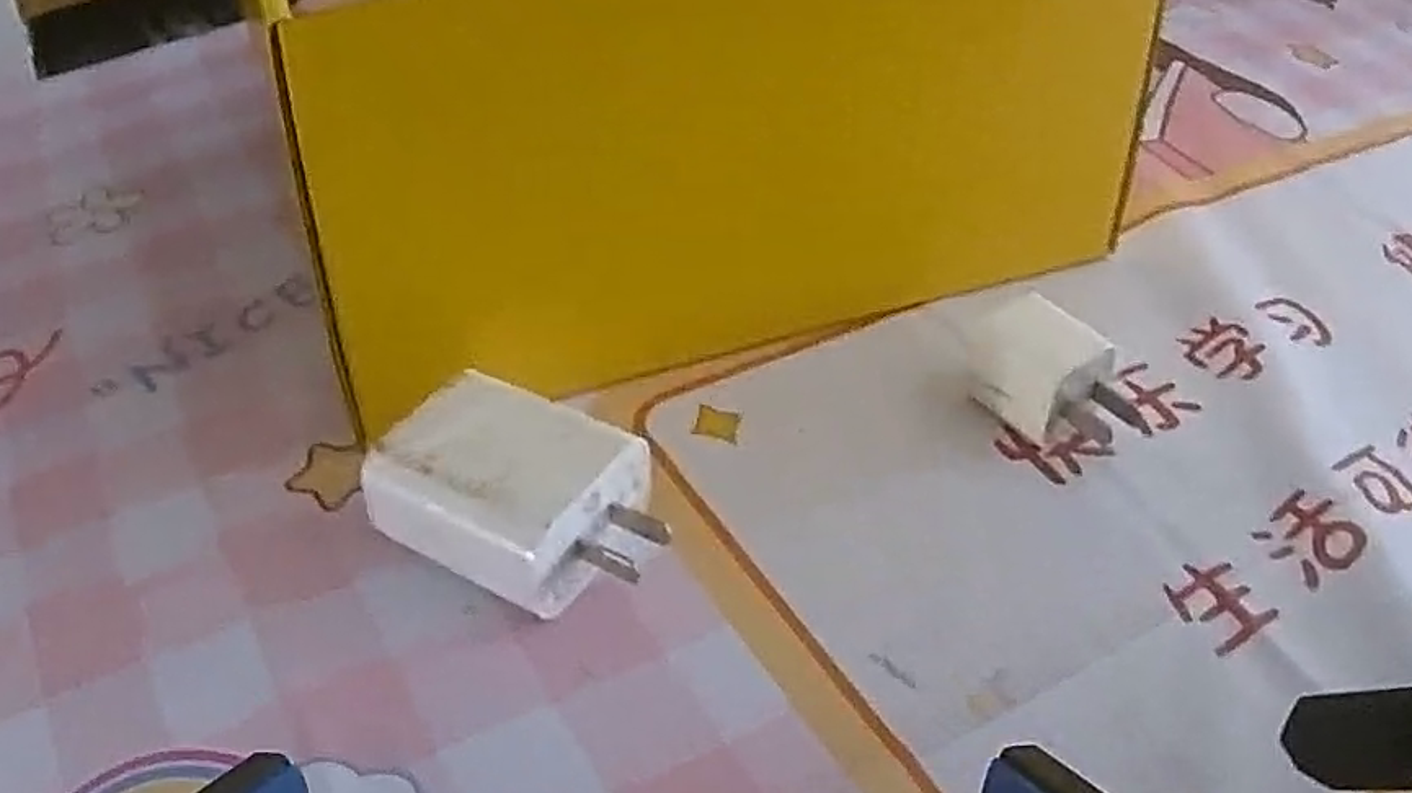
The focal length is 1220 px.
If y counts upward from the bottom of the image, does max(y of the small white charger at pixel (1032, 361), y of the large white charger at pixel (510, 511)) equal the y of the small white charger at pixel (1032, 361)? Yes
If a reach ended at the small white charger at pixel (1032, 361) instead of the large white charger at pixel (510, 511), which way must the arm go to fix it, right or left? Left
If the photo is revealed on screen with a downward wipe, which of the small white charger at pixel (1032, 361) or the large white charger at pixel (510, 511) shows up first? The small white charger
When passing the small white charger at pixel (1032, 361) over to the large white charger at pixel (510, 511), does the object travel rightward in the photo? No
Answer true or false: the large white charger at pixel (510, 511) would be the shorter one if set beside the yellow cardboard box at pixel (714, 165). True
